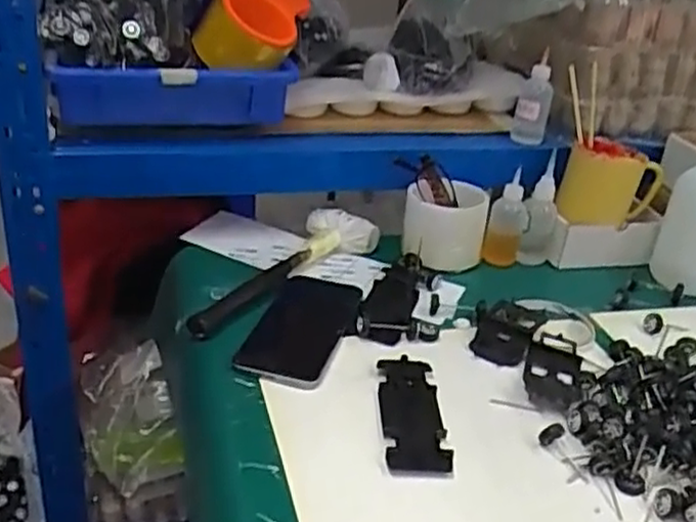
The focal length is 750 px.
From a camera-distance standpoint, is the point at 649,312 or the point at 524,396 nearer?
the point at 524,396

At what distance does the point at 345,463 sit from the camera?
53.0 centimetres

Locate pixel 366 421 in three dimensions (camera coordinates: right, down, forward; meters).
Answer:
(0.014, 0.121, 0.562)

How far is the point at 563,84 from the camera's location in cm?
88.8

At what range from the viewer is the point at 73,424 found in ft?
2.966

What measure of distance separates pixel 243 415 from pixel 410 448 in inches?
5.15

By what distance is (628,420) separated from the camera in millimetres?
589

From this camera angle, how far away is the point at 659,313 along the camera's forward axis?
29.18 inches

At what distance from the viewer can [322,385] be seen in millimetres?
604

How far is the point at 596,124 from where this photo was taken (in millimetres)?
882

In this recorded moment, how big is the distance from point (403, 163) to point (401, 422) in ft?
1.203

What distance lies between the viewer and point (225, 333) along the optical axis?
65.3 cm

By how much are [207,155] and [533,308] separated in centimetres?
36.4

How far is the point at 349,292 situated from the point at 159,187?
0.742ft

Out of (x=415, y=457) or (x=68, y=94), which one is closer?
(x=415, y=457)

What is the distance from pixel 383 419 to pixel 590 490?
155 millimetres

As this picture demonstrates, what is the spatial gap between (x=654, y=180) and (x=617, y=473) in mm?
426

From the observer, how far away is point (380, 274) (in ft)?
2.527

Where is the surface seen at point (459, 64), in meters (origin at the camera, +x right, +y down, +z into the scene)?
(0.132, -0.233, 0.886)

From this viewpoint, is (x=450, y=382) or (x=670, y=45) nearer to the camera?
(x=450, y=382)

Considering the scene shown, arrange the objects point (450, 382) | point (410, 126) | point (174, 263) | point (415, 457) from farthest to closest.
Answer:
point (410, 126) → point (174, 263) → point (450, 382) → point (415, 457)

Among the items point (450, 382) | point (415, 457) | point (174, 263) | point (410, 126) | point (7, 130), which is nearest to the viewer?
point (415, 457)

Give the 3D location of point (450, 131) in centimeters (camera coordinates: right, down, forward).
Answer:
(12.6, -15.8, 91.2)
